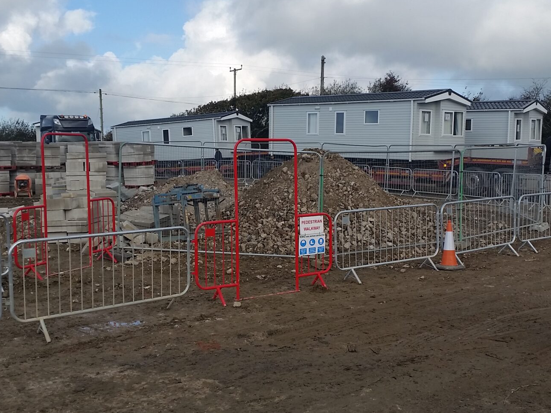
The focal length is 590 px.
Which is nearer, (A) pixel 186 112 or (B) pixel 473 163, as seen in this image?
(B) pixel 473 163

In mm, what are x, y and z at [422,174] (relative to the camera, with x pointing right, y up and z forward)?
(4804, 1054, 18988)

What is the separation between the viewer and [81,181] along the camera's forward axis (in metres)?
12.0

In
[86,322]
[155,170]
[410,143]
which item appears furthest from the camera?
[410,143]

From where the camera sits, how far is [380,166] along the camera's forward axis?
69.9ft

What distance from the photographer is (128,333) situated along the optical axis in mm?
7237

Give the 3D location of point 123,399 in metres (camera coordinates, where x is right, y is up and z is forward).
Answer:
(-1.34, -1.72, 5.31)

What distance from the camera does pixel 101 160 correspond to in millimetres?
13558

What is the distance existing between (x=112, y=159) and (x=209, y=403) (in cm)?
1827

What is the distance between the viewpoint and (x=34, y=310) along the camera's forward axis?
26.9ft

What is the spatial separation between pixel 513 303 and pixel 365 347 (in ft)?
9.48

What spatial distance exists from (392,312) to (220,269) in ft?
11.7

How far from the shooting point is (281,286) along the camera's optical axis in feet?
31.0

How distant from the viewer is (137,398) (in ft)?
17.5

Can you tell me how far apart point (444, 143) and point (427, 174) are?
1023 centimetres

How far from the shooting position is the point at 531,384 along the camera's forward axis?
17.9ft

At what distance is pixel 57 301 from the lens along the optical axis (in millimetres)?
8633

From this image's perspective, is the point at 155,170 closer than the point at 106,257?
No

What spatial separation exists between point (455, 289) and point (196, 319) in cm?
405

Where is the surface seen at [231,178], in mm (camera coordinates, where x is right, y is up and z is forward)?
(-1479, 948, 20050)

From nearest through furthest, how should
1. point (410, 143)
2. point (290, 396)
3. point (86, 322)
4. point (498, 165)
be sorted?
point (290, 396)
point (86, 322)
point (498, 165)
point (410, 143)

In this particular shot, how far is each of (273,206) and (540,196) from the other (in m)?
5.83

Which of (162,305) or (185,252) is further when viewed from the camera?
(185,252)
